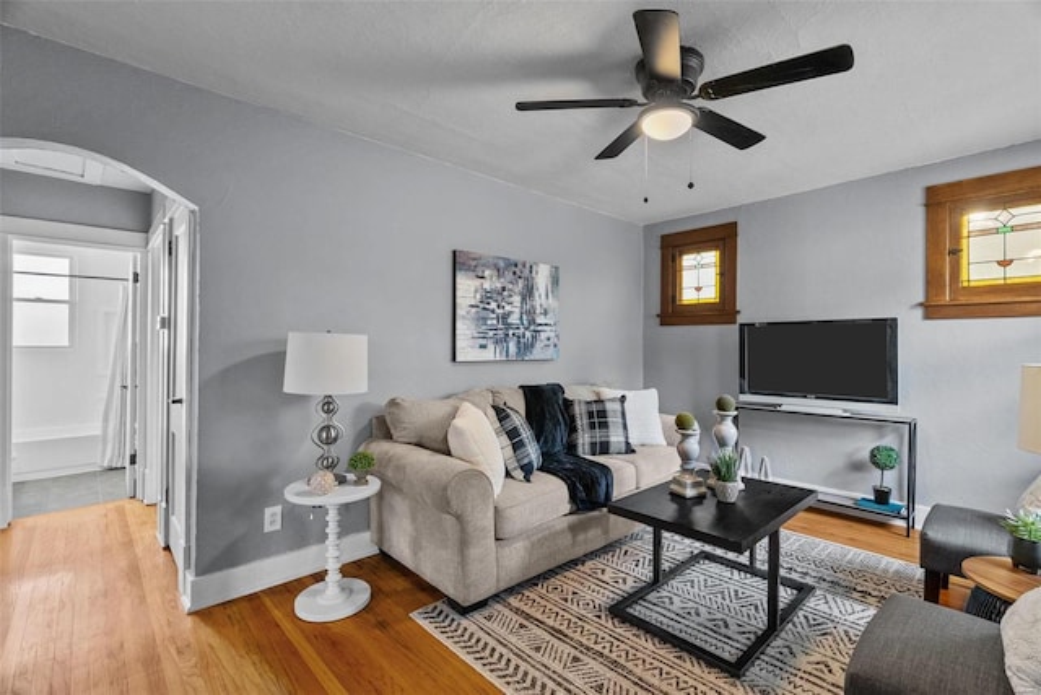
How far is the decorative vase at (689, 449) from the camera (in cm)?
255.9
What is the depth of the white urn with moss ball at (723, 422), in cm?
252.9
